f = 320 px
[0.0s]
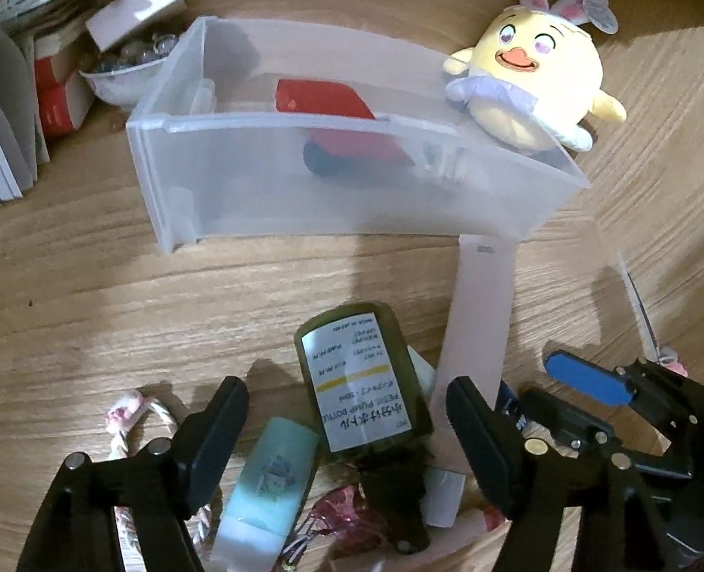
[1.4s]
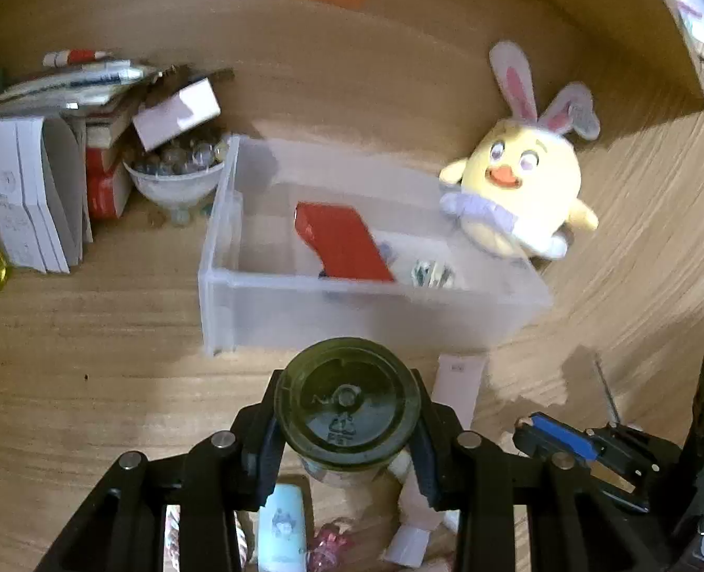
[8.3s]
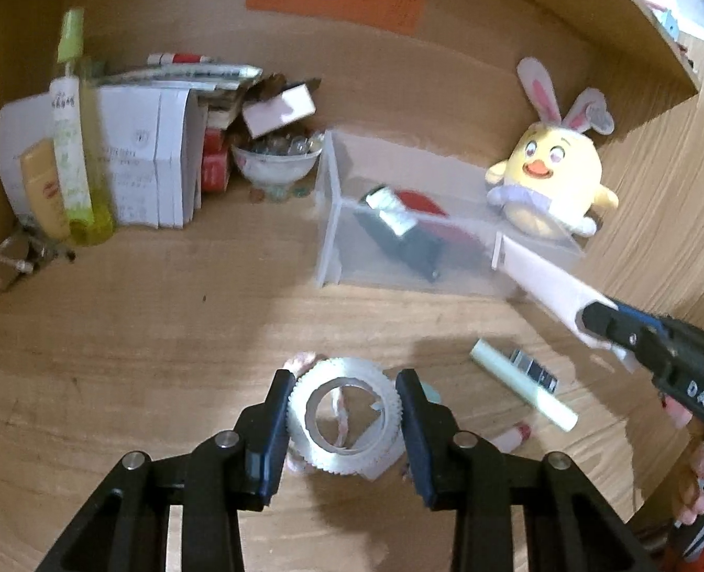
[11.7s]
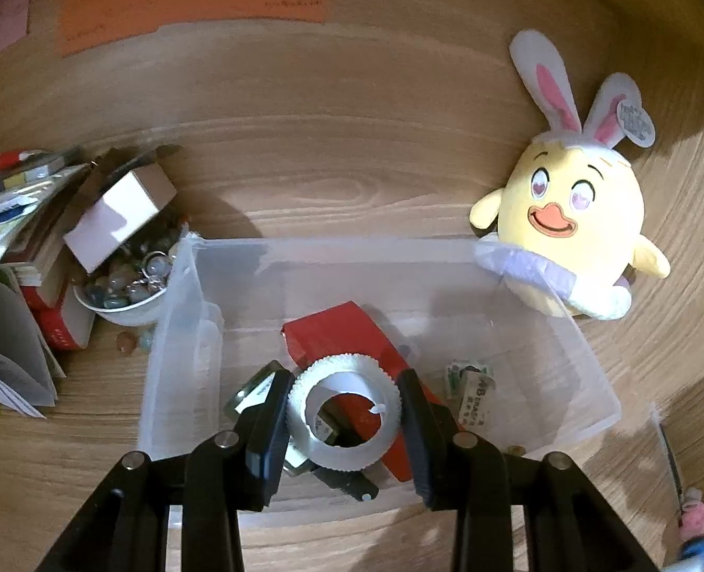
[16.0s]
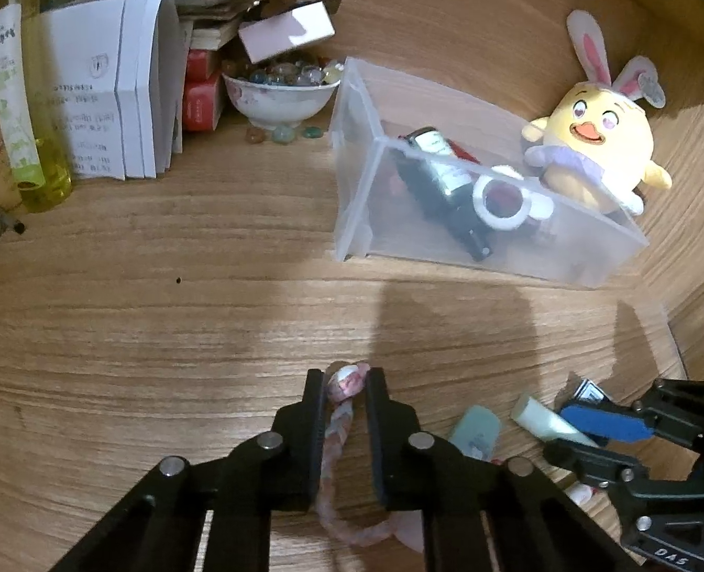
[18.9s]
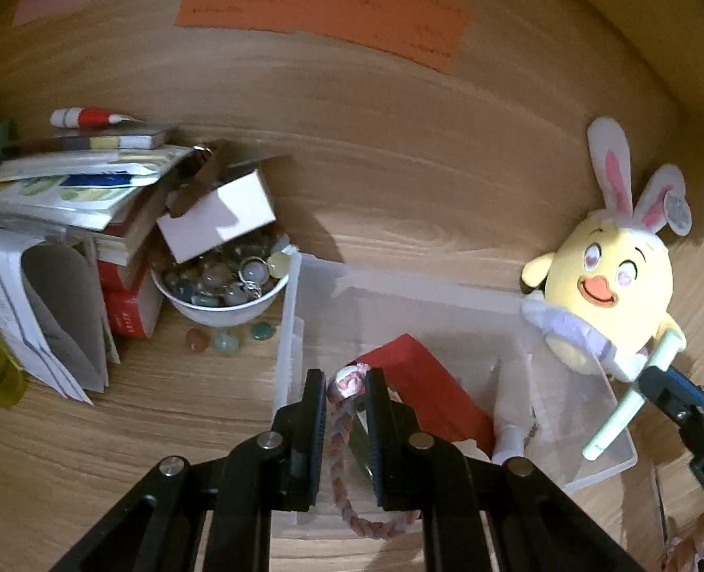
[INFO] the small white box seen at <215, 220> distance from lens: 18 centimeters.
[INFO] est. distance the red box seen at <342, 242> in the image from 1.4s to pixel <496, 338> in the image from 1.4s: 16 centimeters.
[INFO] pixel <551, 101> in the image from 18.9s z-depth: 22 centimeters.
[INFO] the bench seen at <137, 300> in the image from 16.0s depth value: 14 centimeters.
